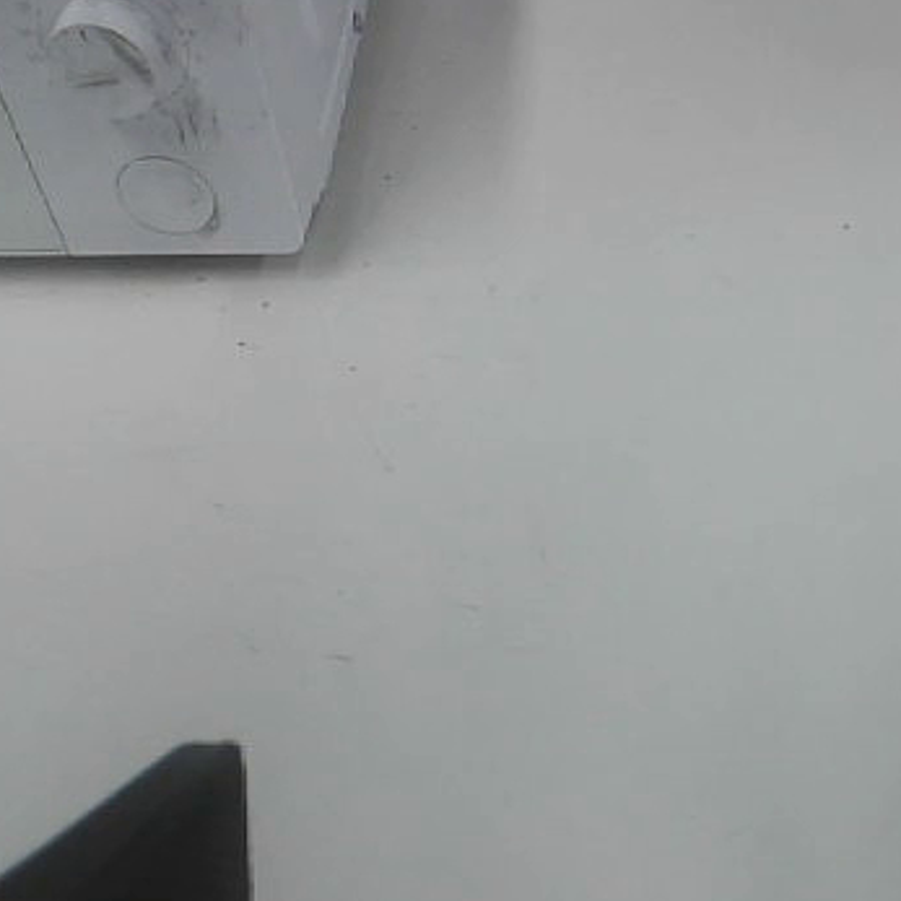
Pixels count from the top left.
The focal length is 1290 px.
<question>What's the planar correction from the current tool axis to the microwave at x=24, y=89?</question>
<answer>8.0 in to the left and 1.6 in up to line up with the microwave.</answer>
<question>How far does the arm still need to advance before the fingertips are even with the microwave?</question>
<answer>15.1 in in the pointing direction.</answer>
